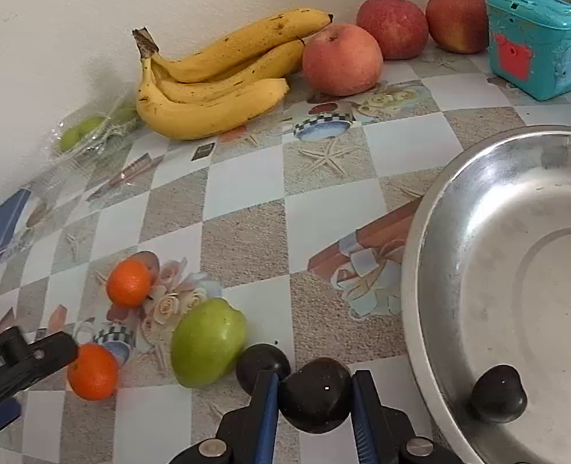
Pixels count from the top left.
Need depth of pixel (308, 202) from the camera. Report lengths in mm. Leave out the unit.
245
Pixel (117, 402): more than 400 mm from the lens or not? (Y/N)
N
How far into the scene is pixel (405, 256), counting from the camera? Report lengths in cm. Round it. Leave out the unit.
16
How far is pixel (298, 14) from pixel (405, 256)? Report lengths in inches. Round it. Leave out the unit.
11
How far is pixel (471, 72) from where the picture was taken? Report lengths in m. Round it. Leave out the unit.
0.29
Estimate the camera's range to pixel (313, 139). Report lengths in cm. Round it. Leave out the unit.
28
